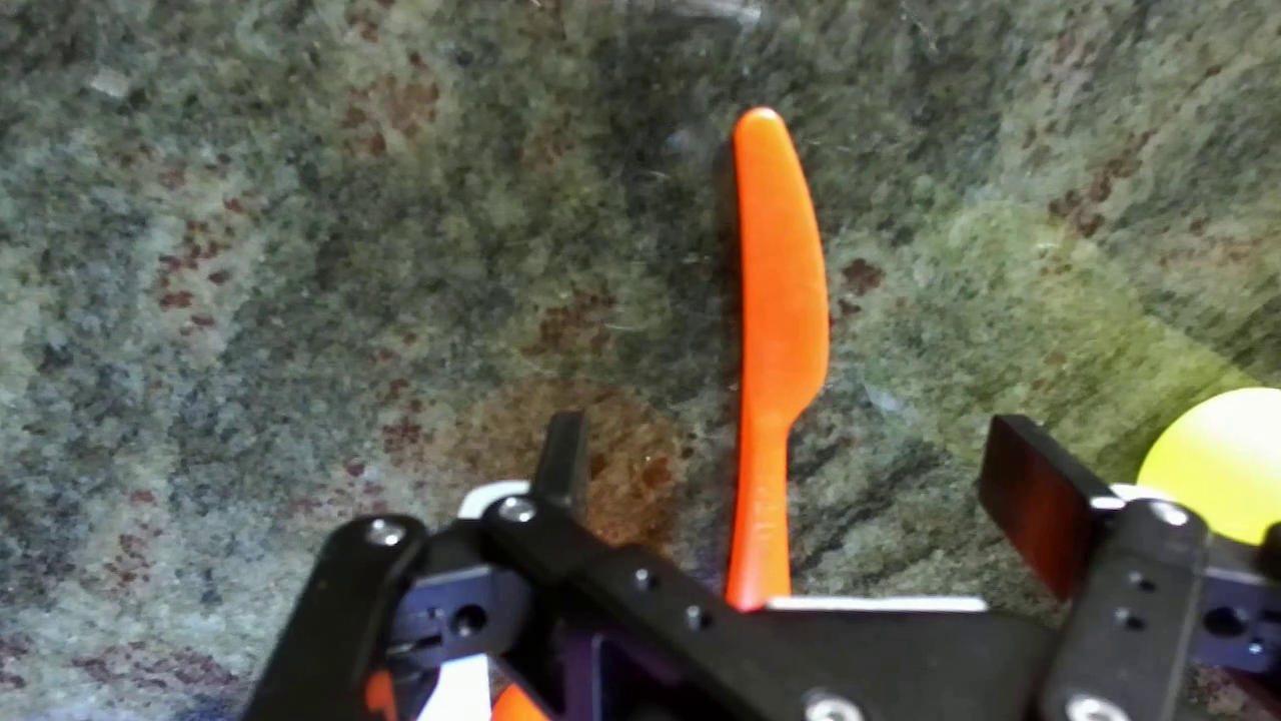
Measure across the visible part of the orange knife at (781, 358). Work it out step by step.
Actual span ≈ 2.3 cm
Edge pixels: (742, 358), (829, 359)
Span in the image = √((829 - 742)² + (359 - 358)²) = 87 px
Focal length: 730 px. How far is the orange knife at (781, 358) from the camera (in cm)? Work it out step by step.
Depth = focal length × actual span / span in the image = 730 × 2.3 / 87 = 19.3 cm
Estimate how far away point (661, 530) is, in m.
0.208
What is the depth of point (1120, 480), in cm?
22.2
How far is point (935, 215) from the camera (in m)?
0.184
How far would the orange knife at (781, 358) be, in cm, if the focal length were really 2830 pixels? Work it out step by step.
Depth = focal length × actual span / span in the image = 2830 × 2.3 / 87 = 74.8 cm
